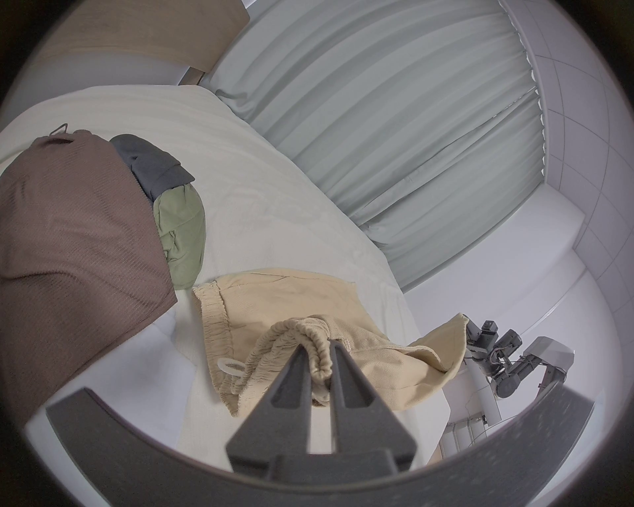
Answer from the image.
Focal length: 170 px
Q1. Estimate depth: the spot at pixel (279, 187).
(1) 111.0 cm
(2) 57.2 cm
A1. 2

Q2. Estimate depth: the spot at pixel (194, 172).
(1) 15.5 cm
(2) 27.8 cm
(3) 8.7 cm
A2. 2

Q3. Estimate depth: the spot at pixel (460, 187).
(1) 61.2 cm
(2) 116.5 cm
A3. 2

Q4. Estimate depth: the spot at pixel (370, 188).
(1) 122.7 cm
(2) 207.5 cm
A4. 1

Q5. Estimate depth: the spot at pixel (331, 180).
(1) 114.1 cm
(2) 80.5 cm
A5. 1

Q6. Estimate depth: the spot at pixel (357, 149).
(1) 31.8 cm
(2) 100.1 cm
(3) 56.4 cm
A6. 2

